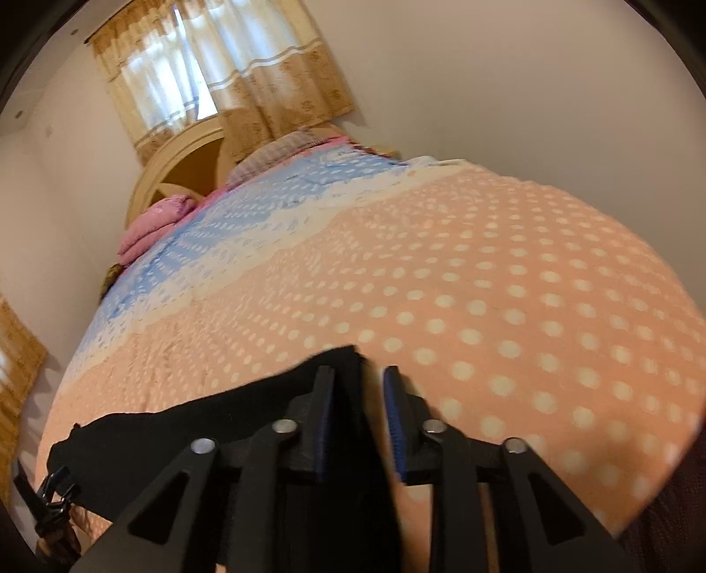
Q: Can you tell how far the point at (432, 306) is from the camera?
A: About 17.3 centimetres
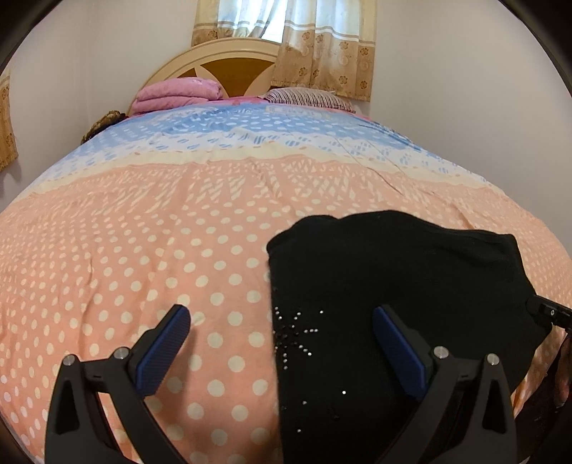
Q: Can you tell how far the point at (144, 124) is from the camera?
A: About 70.0 centimetres
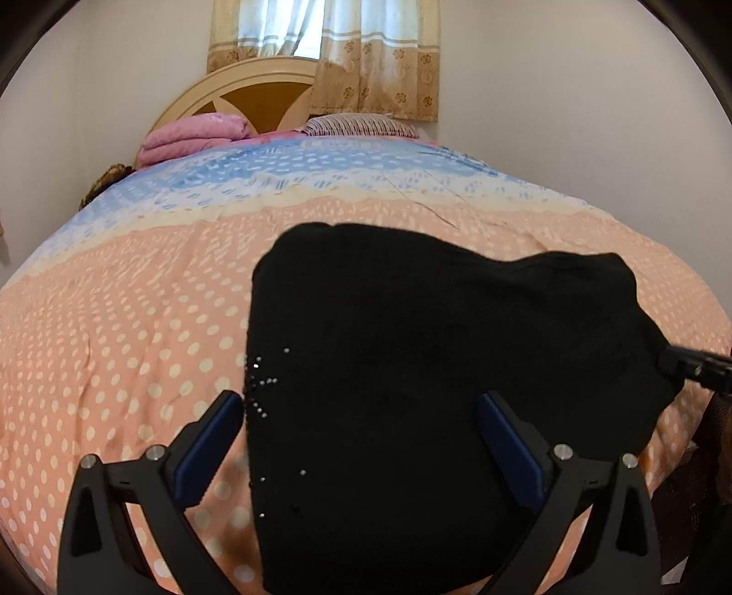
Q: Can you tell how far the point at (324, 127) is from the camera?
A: About 122.4 centimetres
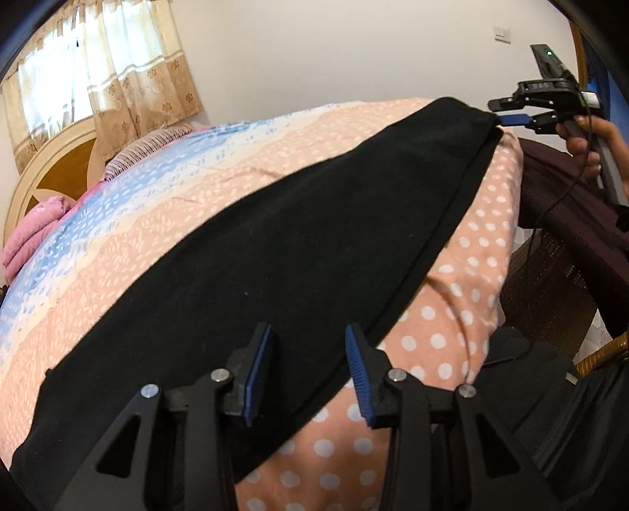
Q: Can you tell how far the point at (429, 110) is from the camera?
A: About 25.8 centimetres
